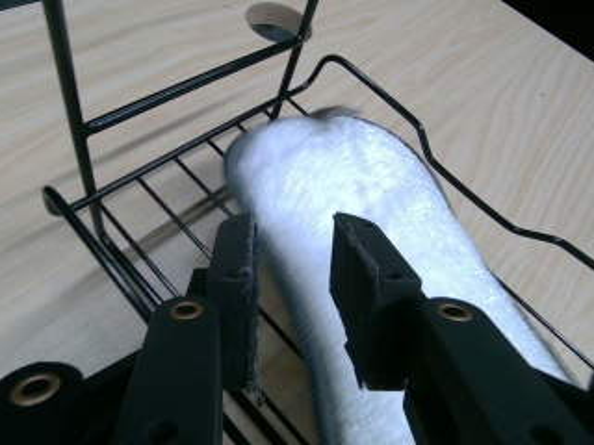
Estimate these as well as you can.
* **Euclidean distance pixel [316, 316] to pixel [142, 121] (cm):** 14.0
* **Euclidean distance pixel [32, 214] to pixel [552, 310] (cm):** 26.1
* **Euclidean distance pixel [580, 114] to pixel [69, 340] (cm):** 39.8
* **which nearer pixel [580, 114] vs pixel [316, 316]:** pixel [316, 316]
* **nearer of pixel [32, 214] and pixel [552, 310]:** pixel [32, 214]
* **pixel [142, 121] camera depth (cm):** 20.5
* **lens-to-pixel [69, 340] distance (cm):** 14.2
